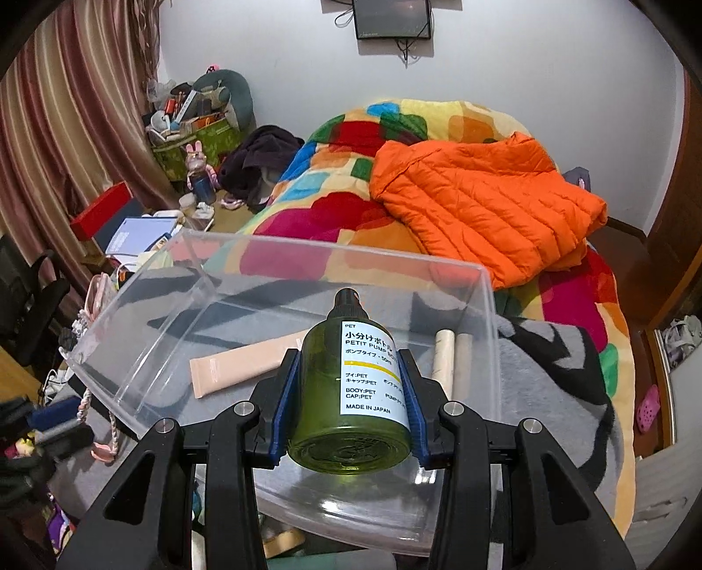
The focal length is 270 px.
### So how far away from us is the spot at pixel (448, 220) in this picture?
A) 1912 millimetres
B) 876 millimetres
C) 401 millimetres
C)

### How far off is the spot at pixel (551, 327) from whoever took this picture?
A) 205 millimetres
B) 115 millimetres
A)

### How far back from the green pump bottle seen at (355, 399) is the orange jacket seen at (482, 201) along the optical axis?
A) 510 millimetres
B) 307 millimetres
B)

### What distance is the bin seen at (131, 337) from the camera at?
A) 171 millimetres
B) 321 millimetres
A)

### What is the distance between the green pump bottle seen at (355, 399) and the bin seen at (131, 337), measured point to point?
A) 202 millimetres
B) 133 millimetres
A)

